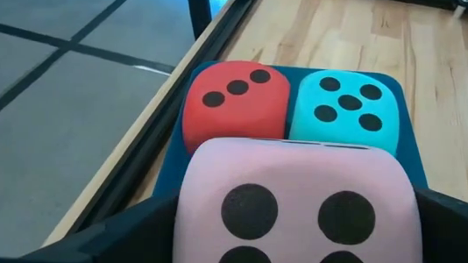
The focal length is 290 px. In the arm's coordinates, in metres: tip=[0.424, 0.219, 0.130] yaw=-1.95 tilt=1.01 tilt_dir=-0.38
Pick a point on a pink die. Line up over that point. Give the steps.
Pink die: pixel (298, 222)
Going straight down, the gripper lands at: (298, 195)
Error right in the picture ≈ -0.003 m
Error up in the picture ≈ -0.019 m
Picture right, in the arm's axes = (cos(yaw), sin(yaw)) = (cos(-1.95), sin(-1.95)) = (-0.370, -0.929)
Picture up, in the arm's axes = (-sin(yaw), cos(yaw)) = (0.929, -0.370)
Move = error right × picture right + error up × picture up = -0.003 × (-0.370, -0.929) + (-0.019) × (0.929, -0.370) = (-0.017, 0.010) m
New position = tip + move = (0.424, 0.219) + (-0.017, 0.010) = (0.407, 0.229) m
Distance to move = √((-0.017)² + 0.010²) = 0.01972 m
Lined up already (within 0.02 m)? 0.01972 < 0.02, so yes
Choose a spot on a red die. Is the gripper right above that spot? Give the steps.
Red die: pixel (235, 103)
Going straight down, the gripper lands at: (298, 195)
Error right in the picture ≈ -0.038 m
Error up in the picture ≈ 0.101 m
Picture right, in the arm's axes = (cos(yaw), sin(yaw)) = (cos(-1.95), sin(-1.95)) = (-0.370, -0.929)
Picture up, in the arm's axes = (-sin(yaw), cos(yaw)) = (0.929, -0.370)
Move = error right × picture right + error up × picture up = -0.038 × (-0.370, -0.929) + 0.101 × (0.929, -0.370) = (0.108, -0.002) m
New position = tip + move = (0.424, 0.219) + (0.108, -0.002) = (0.532, 0.217) m
Distance to move = √(0.108² + (-0.002)²) = 0.108 m
Lined up (within 0.02 m)? 0.108 ≥ 0.02, so no
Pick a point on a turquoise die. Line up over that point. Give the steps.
Turquoise die: pixel (348, 108)
Going straight down, the gripper lands at: (298, 195)
Error right in the picture ≈ 0.047 m
Error up in the picture ≈ 0.099 m
Picture right, in the arm's axes = (cos(yaw), sin(yaw)) = (cos(-1.95), sin(-1.95)) = (-0.370, -0.929)
Picture up, in the arm's axes = (-sin(yaw), cos(yaw)) = (0.929, -0.370)
Move = error right × picture right + error up × picture up = 0.047 × (-0.370, -0.929) + 0.099 × (0.929, -0.370) = (0.075, -0.080) m
New position = tip + move = (0.424, 0.219) + (0.075, -0.080) = (0.499, 0.139) m
Distance to move = √(0.075² + (-0.080)²) = 0.110 m
Lined up already (within 0.02 m)? 0.110 ≥ 0.02, so no
